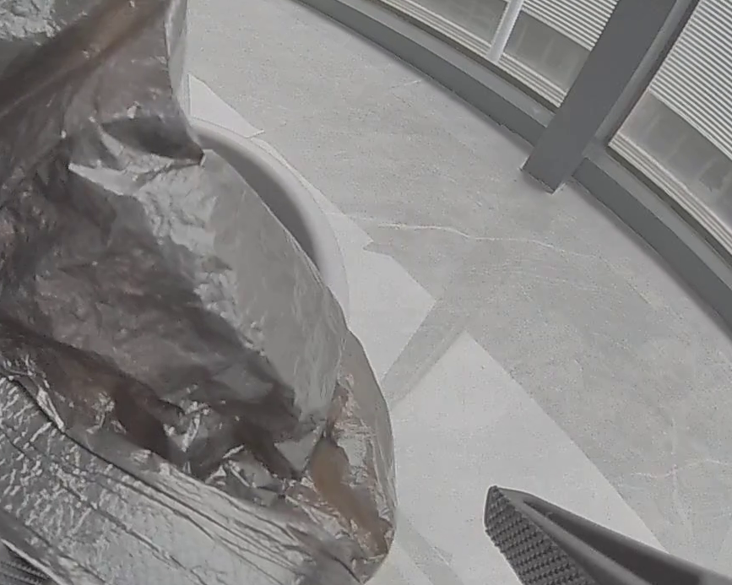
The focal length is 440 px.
Is the camera closer to the surface at x=656, y=446 than to the surface at x=509, y=18? -> Yes.
Is the camera closer to the surface at x=622, y=403 than to the surface at x=588, y=263? -> Yes.
Need depth of the surface at x=516, y=256 from the camera. In millimeters, please. No need to be exact. Don't use digits. -> Five hundred sixteen millimetres.
Find the real distance, not the image one, between the surface at x=304, y=126 and the surface at x=622, y=403. In millimeters, please. No need to be exact. Don't use digits. -> Five hundred three millimetres.
Checking: how far is the surface at x=669, y=349 from my camera right now? In millimeters, please. No need to be exact. Don't use digits. -> Five hundred three millimetres.
Let me know the depth of the surface at x=304, y=126. In millimeters, please. No need to be exact. Don't use digits. -> Five hundred sixty millimetres.
Measure the straight-line distance from the surface at x=516, y=256 to the surface at x=588, y=263. In millimeters, please. No need to be exact. Don't use digits. -> One hundred ten millimetres.
